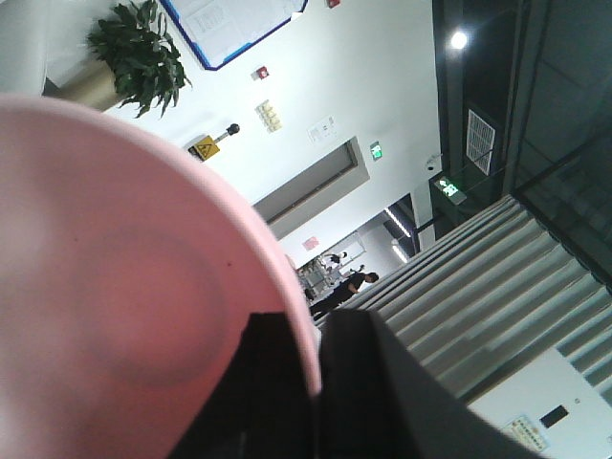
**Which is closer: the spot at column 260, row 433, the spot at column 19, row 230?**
The spot at column 260, row 433.

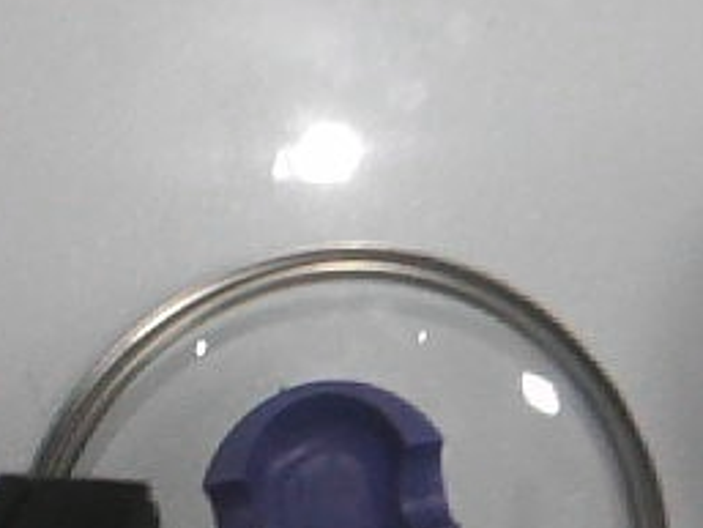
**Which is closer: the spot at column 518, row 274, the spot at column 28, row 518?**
The spot at column 28, row 518.

